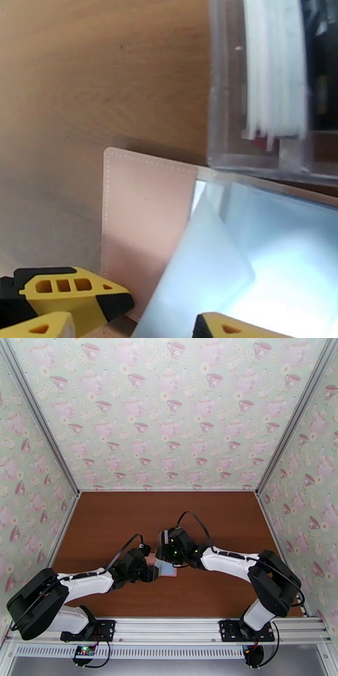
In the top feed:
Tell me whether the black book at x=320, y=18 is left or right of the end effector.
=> Right.
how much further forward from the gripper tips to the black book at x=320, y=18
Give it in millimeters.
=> 25 millimeters.
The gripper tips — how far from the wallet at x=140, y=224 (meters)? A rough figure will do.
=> 0.10 meters.
